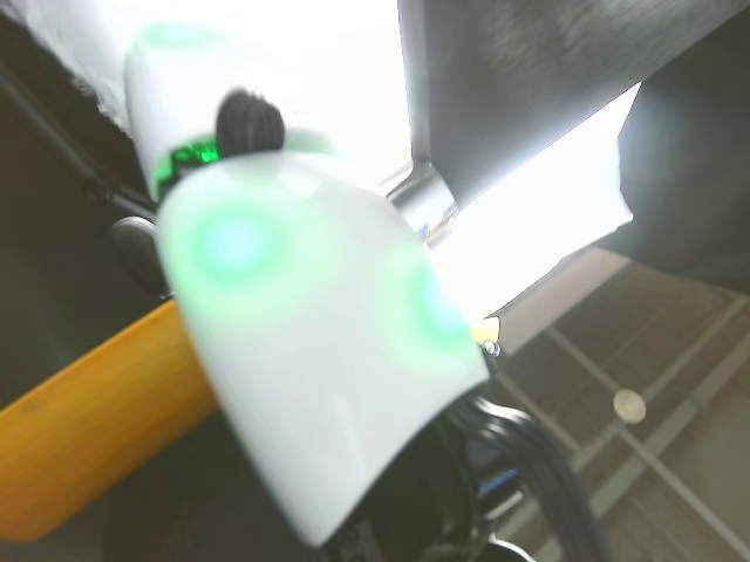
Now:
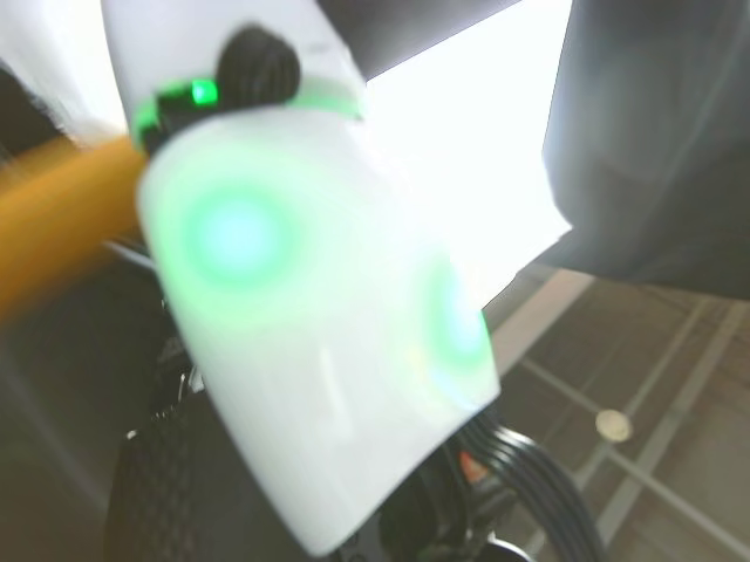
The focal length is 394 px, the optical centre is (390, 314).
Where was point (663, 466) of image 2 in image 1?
[671, 451]
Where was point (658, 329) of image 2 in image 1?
[694, 314]
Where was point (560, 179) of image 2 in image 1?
[629, 167]
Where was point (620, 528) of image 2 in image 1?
[617, 502]
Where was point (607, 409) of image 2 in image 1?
[626, 389]
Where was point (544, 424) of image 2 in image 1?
[561, 393]
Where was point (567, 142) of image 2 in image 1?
[646, 127]
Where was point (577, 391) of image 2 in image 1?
[598, 367]
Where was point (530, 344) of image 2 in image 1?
[558, 316]
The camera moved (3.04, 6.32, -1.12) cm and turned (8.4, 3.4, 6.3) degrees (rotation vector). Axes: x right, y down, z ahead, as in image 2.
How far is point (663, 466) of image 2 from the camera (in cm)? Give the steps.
In image 1: (671, 451)
Lens distortion: too large to triangulate
Depth ≈ 219.4 cm
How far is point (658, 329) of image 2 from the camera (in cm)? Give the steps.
In image 1: (694, 314)
Lens distortion: too large to triangulate
Depth ≈ 275.2 cm
